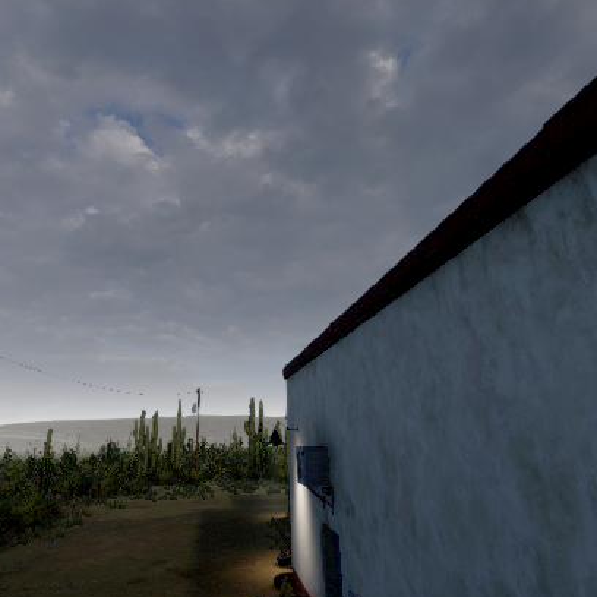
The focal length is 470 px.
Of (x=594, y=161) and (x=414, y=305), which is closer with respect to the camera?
(x=594, y=161)

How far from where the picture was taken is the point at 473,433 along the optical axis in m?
3.48

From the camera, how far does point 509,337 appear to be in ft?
9.88

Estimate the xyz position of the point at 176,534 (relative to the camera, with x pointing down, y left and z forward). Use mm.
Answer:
(8764, 4689, 18590)

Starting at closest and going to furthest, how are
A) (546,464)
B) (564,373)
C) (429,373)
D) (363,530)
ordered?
(564,373) < (546,464) < (429,373) < (363,530)

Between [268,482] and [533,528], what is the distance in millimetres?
43108

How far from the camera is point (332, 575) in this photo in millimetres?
8076

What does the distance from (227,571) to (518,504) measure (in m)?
12.9

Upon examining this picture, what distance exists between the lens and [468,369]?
3.50 meters

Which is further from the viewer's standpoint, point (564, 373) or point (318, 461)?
point (318, 461)

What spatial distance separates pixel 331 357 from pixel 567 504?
16.4 feet

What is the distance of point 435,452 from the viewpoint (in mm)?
4071

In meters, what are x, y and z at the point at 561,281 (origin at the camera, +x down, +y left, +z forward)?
(-0.11, -1.37, 2.56)

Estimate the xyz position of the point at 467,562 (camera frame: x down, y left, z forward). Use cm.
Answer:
(182, -117, 363)

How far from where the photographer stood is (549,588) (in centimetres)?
279

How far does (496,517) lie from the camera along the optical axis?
3245 mm

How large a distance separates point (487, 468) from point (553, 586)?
2.28ft

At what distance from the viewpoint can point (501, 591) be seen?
10.6ft

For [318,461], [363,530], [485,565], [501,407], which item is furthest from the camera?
[318,461]

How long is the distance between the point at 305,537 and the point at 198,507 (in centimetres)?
2095

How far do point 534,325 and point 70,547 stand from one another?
64.0ft

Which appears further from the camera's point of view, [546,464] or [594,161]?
[546,464]

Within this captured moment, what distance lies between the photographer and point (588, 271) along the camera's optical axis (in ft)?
7.77
